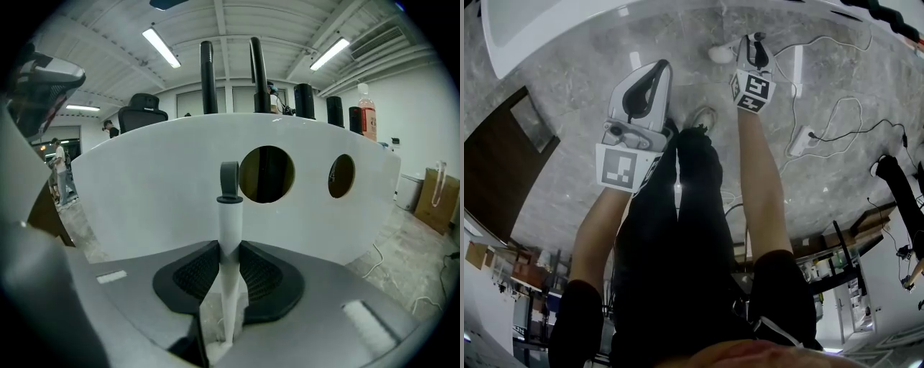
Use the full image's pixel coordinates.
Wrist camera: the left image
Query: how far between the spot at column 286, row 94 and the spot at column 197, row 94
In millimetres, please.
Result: 2615mm
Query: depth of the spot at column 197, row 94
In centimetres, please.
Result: 260.3cm
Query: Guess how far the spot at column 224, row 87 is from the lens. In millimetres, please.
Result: 2468mm
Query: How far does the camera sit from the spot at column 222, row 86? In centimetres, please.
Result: 244.3cm
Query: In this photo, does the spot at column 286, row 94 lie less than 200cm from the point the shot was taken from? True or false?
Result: false
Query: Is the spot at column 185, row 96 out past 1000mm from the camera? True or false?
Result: true
